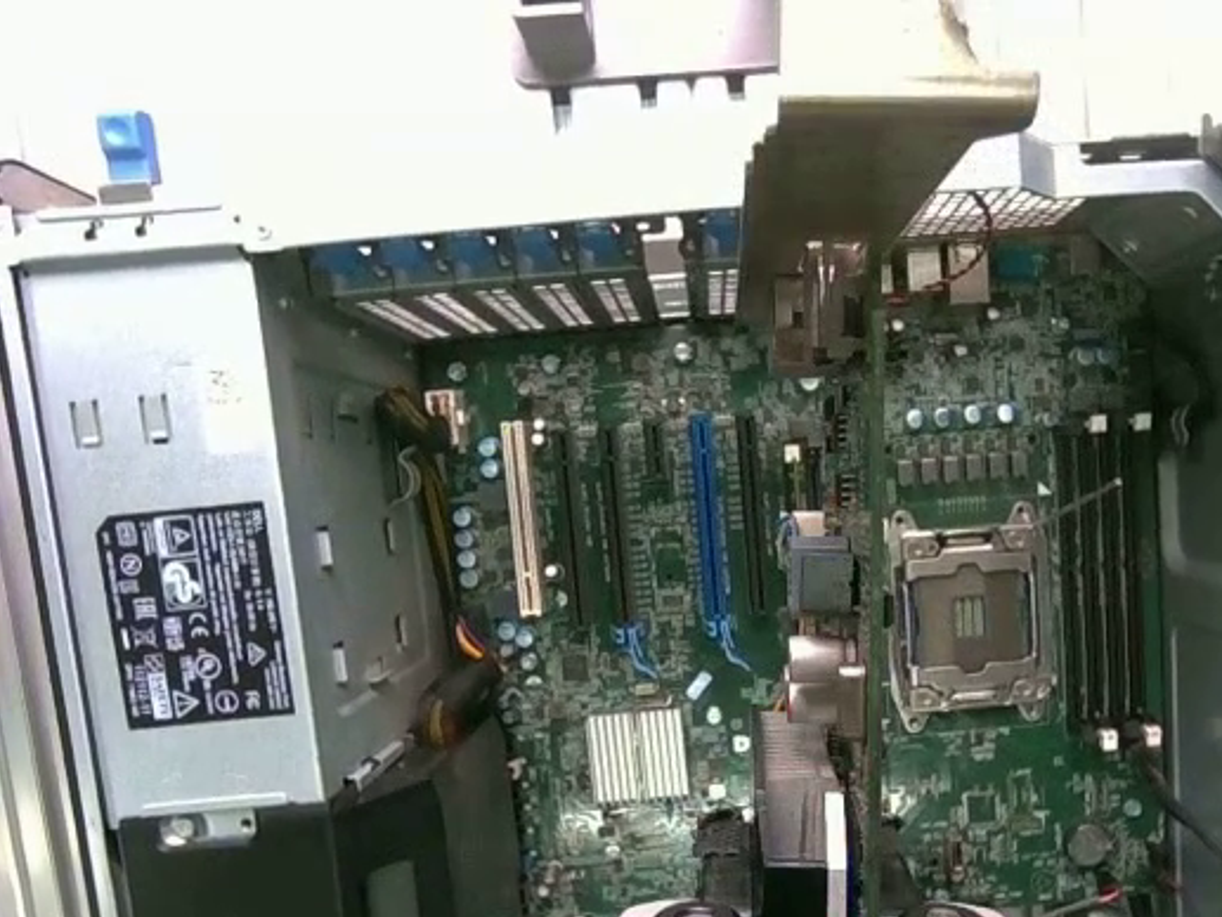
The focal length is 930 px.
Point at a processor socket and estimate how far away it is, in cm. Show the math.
Location: (967, 584)
Edges: (963, 530), (976, 707)
Span in pixels = √((976 - 963)² + (707 - 530)²) = 177 px
Real span ≈ 8.2 cm
Distance from the camera = focal length × real span / span in pixels = 930 × 8.2 / 177 = 43.1 cm
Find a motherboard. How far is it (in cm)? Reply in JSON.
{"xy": [663, 518], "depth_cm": 42.1}
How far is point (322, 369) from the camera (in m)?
0.310
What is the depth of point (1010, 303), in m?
0.417
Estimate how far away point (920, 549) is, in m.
0.424
